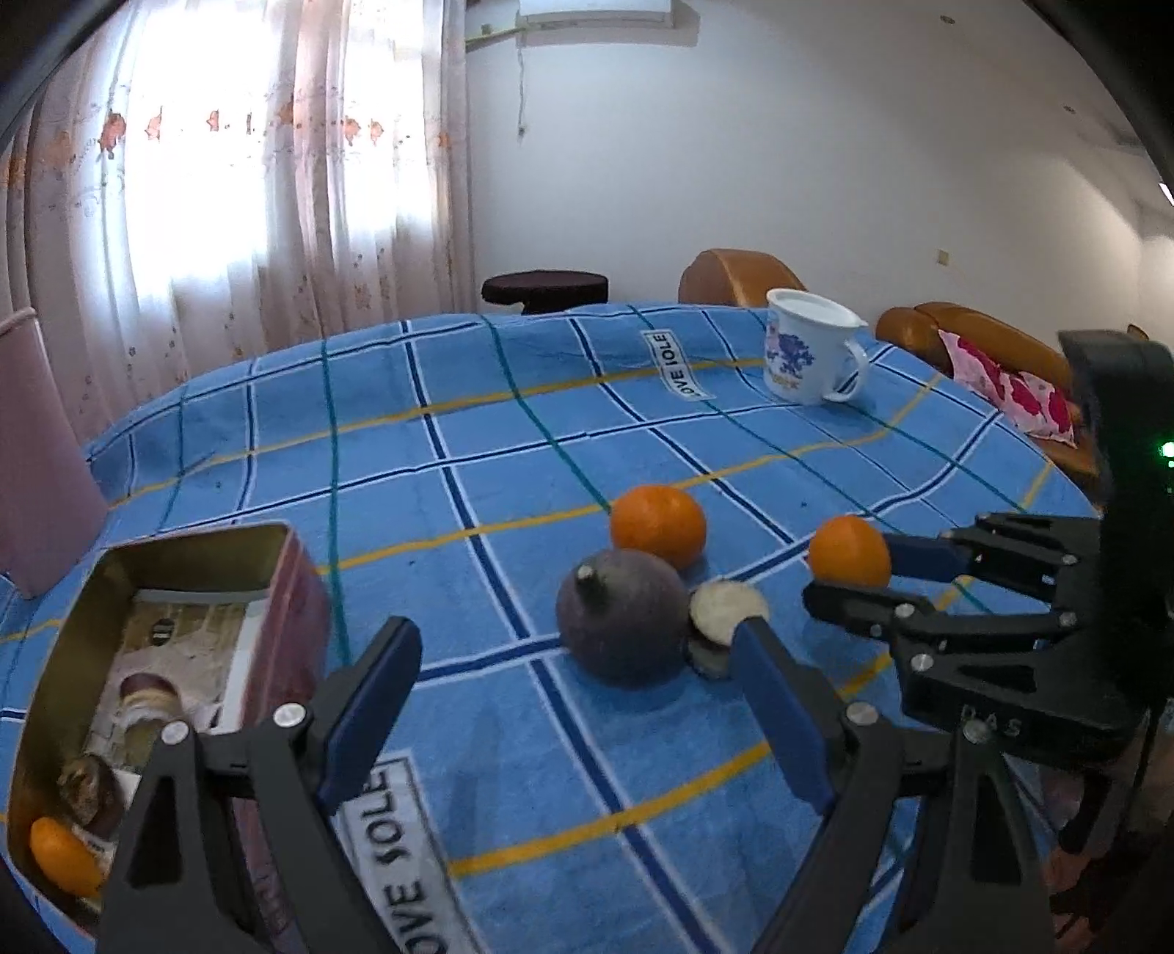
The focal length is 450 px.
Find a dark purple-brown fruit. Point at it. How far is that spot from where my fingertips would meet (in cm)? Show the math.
Where the fingertips would meet: at (573, 618), depth ~ 13.1 cm
Dark purple-brown fruit: at (621, 607), depth ~ 15.0 cm
Ahead = object depth - fingertip depth = 15.0 - 13.1 = 1.9 cm
Right of the fingertips ~ 1.6 cm
Down from the fingertips ~ 0.1 cm
Straight-line distance = sqrt(ahead**2 + right**2 + down**2) = sqrt(1.9**2 + 1.6**2 + 0.1**2) = 2.5 cm
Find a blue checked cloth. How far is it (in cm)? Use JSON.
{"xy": [446, 459], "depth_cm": 29.9}
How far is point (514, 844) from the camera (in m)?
0.113
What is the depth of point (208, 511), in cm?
25.0
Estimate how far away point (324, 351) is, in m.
0.343
